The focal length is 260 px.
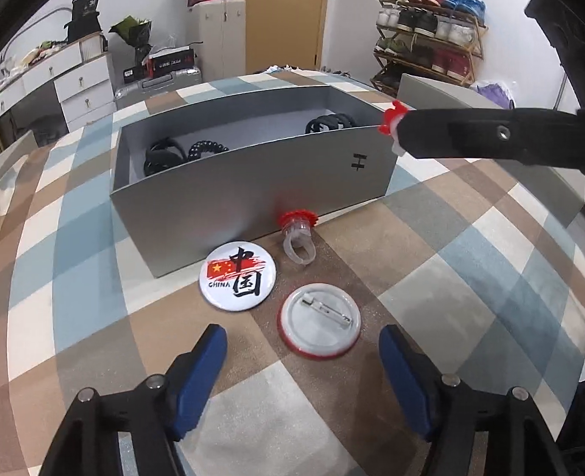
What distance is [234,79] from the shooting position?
452 millimetres

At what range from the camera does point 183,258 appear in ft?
0.46

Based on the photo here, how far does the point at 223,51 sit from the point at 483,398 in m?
1.70

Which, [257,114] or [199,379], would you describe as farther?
[257,114]

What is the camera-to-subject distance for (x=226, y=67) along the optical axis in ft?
4.24

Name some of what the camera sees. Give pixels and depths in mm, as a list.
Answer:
- checked tabletop (493,245): 174 mm
- printed badge (238,277): 136 mm
- face-down badge (319,319): 124 mm
- grey box (260,194): 140 mm

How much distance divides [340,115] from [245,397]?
0.673 ft

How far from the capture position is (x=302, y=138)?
0.13 metres

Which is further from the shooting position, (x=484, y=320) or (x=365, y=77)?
(x=365, y=77)

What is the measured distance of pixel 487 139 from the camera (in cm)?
6.3

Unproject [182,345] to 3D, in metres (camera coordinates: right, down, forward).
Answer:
(-0.056, 0.052, 0.114)

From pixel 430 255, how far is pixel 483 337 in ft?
0.22

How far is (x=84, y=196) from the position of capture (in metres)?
0.20

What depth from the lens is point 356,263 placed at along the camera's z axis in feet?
0.50

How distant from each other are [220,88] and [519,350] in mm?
530

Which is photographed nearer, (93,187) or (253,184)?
(253,184)

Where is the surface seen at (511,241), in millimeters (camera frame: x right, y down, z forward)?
(202, -3, 180)

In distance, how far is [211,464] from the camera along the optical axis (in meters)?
0.08
